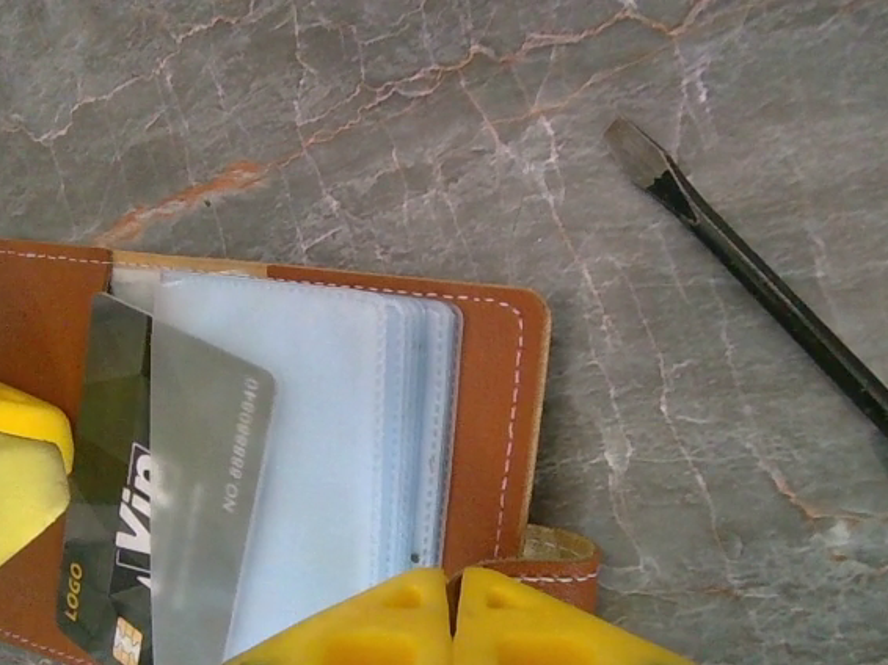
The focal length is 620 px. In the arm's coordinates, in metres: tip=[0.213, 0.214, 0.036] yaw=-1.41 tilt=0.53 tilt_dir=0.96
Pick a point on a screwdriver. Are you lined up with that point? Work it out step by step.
Screwdriver: pixel (648, 165)
Spot straight below the gripper: (508, 549)
Offset right in the picture ≈ 0.024 m
Offset up in the picture ≈ 0.068 m
Picture right, in the arm's axes = (cos(yaw), sin(yaw)) = (cos(-1.41), sin(-1.41)) = (0.160, -0.987)
Picture up, in the arm's axes = (-sin(yaw), cos(yaw)) = (0.987, 0.160)
Move = offset right × picture right + offset up × picture up = 0.024 × (0.160, -0.987) + 0.068 × (0.987, 0.160) = (0.071, -0.013) m
Target = tip + move = (0.213, 0.214) + (0.071, -0.013) = (0.284, 0.201) m
Distance to move = √(0.071² + (-0.013)²) = 0.072 m
Lined up (within 0.02 m)? 0.072 ≥ 0.02, so no
